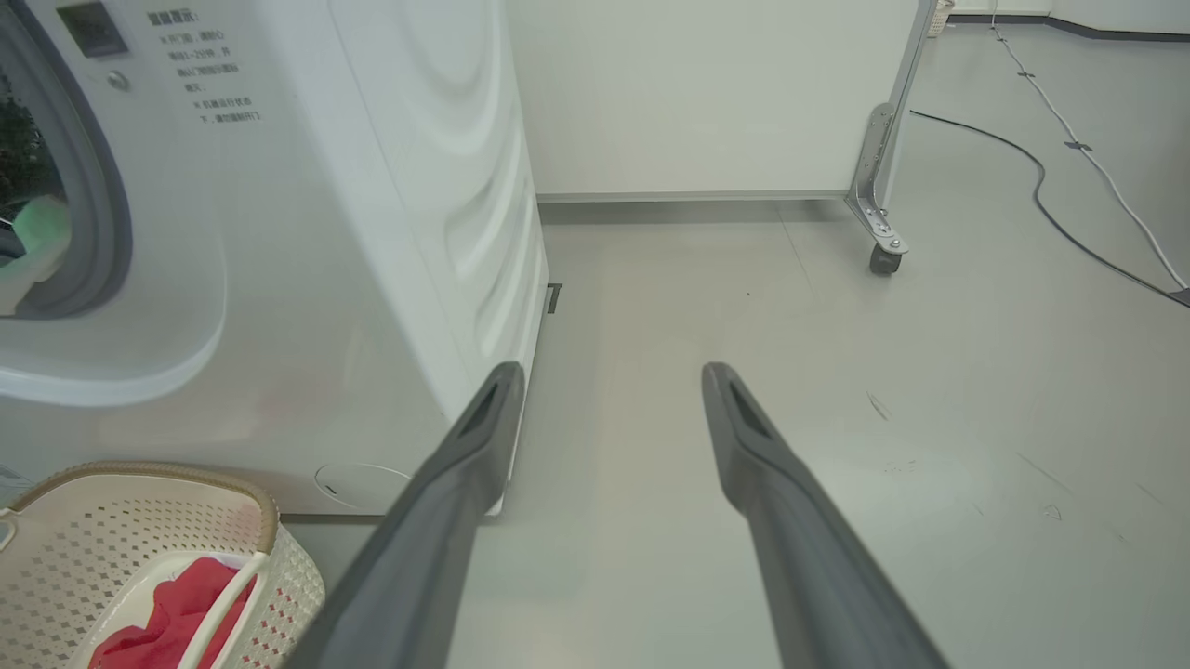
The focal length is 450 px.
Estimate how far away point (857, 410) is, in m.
0.611
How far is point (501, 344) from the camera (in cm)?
52.0
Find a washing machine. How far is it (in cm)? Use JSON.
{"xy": [274, 272], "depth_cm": 27.2}
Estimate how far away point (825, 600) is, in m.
0.060
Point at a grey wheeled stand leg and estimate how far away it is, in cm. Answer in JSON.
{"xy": [890, 249], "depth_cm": 77.0}
